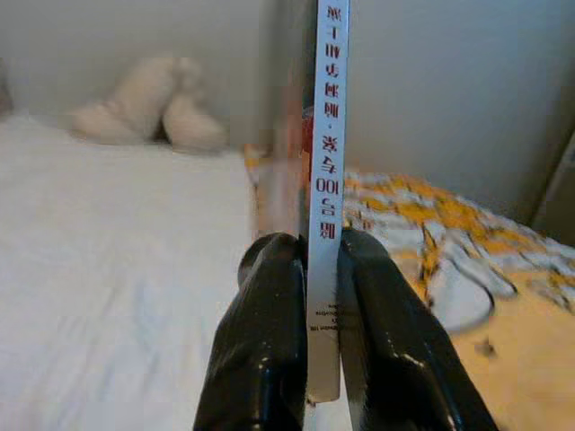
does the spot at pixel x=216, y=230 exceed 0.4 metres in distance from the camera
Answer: Yes.
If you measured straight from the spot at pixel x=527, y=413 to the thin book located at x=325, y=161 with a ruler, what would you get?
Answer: 0.364 metres.
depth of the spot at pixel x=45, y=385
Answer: 0.291 metres.
